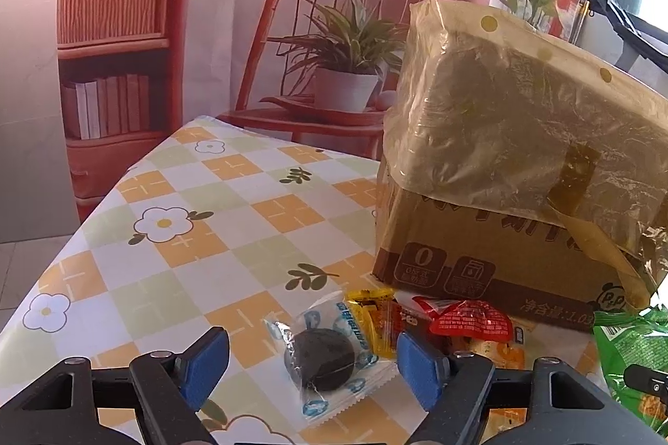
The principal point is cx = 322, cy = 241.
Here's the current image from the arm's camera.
What are the camera-frame x, y, z coordinates of the dark round cookie, in mm? The axes are x right, y down, z forward.

(6, 75, 236)

